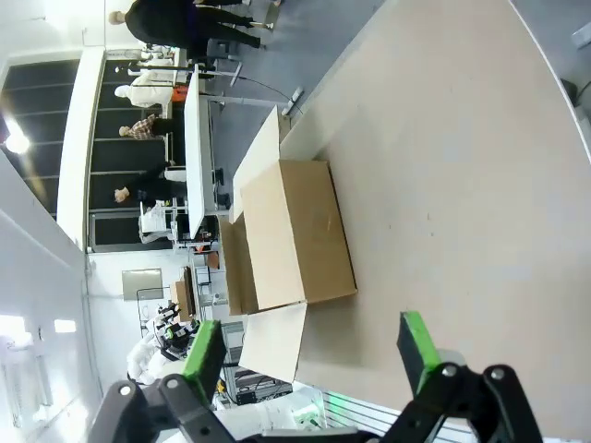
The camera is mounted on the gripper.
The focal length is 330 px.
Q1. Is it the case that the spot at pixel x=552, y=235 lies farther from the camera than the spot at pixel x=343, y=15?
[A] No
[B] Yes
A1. A

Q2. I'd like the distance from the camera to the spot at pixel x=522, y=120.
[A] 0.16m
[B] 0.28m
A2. B

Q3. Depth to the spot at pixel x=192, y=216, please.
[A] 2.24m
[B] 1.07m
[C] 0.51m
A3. A

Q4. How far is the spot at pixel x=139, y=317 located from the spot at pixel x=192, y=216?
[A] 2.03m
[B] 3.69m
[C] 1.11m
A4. B

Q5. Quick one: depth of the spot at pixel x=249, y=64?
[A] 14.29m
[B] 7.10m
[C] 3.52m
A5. C

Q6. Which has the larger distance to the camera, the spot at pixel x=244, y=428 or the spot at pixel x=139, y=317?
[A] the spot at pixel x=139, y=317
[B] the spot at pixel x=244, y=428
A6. A

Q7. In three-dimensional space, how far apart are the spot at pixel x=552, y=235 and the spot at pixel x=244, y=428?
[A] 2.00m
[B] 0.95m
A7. B

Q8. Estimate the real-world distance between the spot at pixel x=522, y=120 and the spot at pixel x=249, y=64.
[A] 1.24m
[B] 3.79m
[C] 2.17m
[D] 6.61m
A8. B

